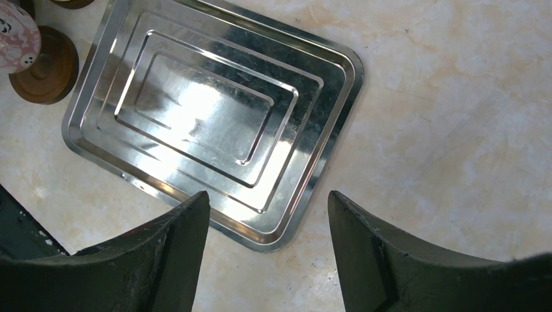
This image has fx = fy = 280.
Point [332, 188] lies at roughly 32.7 cm from the camera.
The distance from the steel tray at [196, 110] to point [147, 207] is 14.5 cm.
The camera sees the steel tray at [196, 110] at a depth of 35.9 cm.
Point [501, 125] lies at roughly 29.5 cm from the camera.
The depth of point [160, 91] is 36.9 cm.
